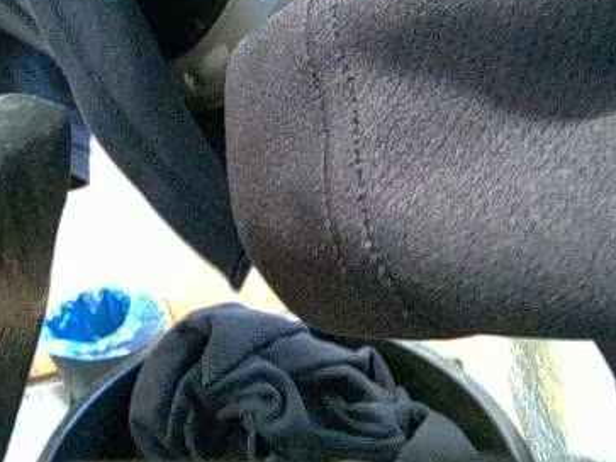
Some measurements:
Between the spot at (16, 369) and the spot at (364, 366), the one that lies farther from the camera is the spot at (364, 366).
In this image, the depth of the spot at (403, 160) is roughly 8.2cm.
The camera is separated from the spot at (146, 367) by 43.7cm.
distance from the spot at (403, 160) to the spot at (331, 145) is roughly 1.0cm
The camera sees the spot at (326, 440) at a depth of 42.9cm.
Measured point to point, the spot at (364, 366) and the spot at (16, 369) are 40.9cm apart.
